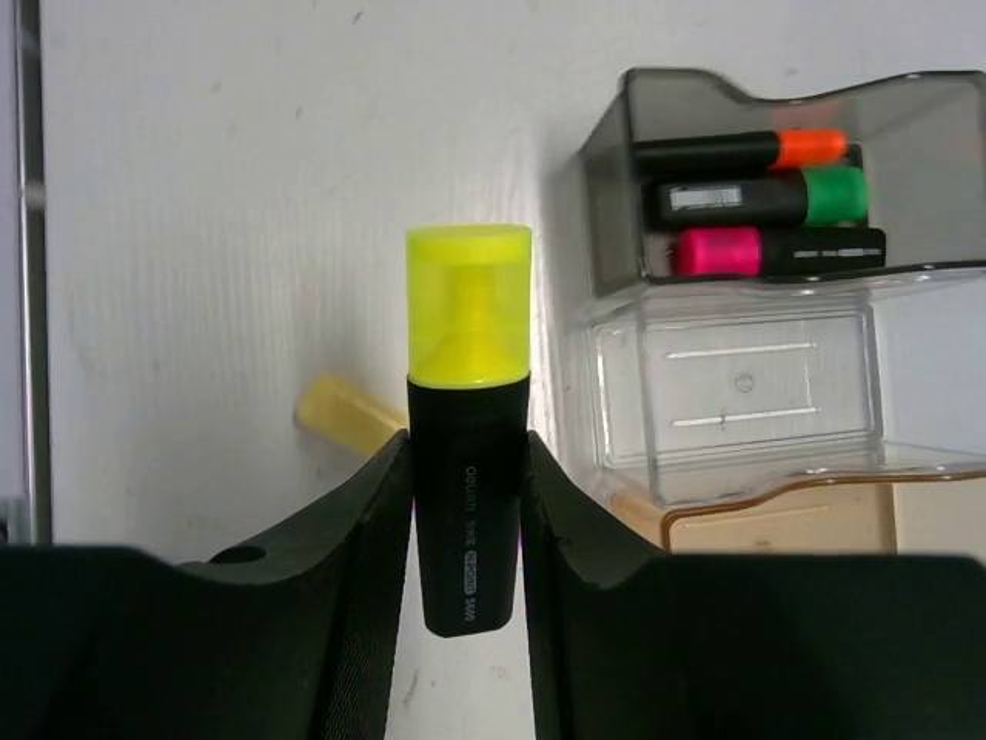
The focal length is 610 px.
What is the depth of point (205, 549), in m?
0.25
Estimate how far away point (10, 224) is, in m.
0.24
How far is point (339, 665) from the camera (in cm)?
7.0
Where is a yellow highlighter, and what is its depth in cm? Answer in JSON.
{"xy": [467, 270], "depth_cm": 12.4}
